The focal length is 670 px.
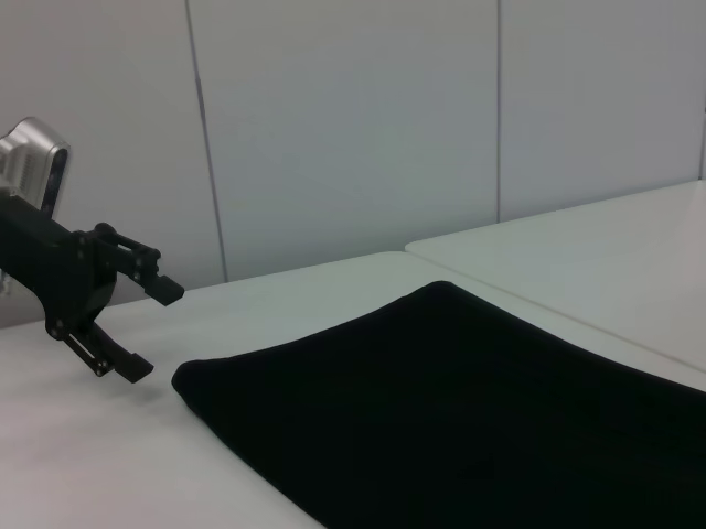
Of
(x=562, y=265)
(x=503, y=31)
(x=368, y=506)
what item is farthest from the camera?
(x=503, y=31)

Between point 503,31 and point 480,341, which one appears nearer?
point 480,341

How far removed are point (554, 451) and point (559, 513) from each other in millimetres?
58

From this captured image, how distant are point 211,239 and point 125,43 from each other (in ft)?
0.805

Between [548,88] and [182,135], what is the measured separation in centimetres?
51.8

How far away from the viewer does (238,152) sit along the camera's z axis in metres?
0.828

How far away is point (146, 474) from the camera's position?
1.352 ft

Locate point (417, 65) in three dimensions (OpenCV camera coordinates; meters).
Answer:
(0.076, -0.263, 0.879)

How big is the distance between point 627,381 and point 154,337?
1.351 ft

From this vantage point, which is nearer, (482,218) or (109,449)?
(109,449)

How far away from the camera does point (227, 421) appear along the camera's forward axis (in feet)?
1.479

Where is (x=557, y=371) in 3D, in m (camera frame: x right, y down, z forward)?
(0.147, 0.079, 0.499)

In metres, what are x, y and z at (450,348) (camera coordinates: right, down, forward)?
(0.074, 0.068, 0.545)

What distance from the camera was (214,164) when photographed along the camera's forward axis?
821 mm

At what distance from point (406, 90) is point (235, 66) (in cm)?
22.6

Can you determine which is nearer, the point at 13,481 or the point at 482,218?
the point at 13,481

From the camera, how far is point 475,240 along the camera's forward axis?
0.890m

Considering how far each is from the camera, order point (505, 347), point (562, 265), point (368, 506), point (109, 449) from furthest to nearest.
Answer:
point (562, 265) > point (505, 347) > point (109, 449) > point (368, 506)

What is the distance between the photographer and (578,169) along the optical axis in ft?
3.362

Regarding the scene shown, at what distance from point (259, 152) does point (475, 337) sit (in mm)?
407

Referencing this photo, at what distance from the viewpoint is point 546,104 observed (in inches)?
38.16

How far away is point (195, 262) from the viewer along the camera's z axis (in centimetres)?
84.5

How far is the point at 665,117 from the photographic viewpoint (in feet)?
3.468
